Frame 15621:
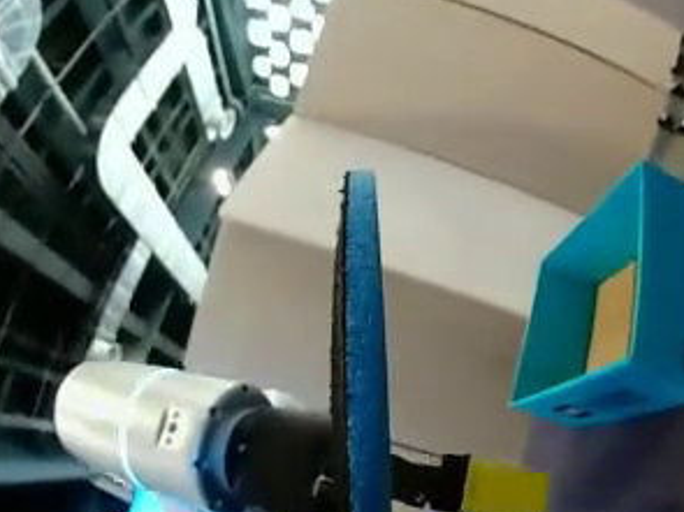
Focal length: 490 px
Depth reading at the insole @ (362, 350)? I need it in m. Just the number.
0.10
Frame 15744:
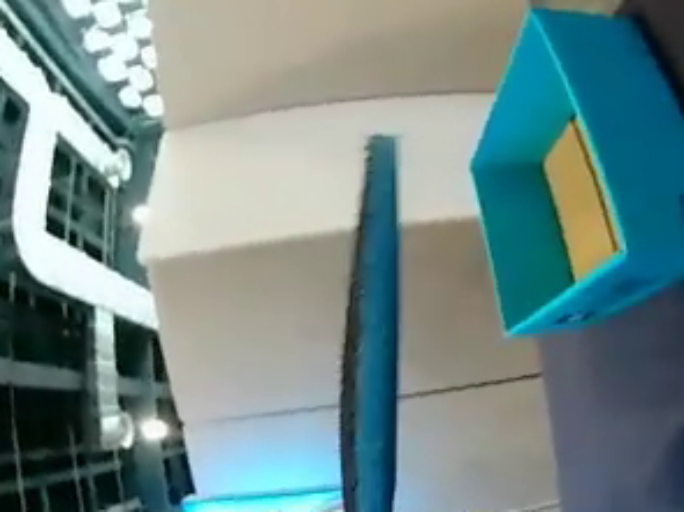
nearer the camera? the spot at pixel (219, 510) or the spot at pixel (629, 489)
spot at pixel (629, 489)
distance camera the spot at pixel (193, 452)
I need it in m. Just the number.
1.85
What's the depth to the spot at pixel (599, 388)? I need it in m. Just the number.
0.66
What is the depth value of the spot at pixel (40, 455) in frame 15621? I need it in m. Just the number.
5.36
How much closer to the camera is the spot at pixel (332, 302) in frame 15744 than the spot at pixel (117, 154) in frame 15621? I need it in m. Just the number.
3.42
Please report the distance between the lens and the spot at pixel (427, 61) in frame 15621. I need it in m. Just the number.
2.21
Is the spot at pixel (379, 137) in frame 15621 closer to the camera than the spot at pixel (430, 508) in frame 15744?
No
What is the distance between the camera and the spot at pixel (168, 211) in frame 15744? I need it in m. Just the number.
1.83
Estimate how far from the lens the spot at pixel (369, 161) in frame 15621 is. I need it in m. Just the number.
2.24
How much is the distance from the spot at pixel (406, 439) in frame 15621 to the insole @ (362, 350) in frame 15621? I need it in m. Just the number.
2.04
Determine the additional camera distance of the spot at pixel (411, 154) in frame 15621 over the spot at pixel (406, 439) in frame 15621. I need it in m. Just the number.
0.36
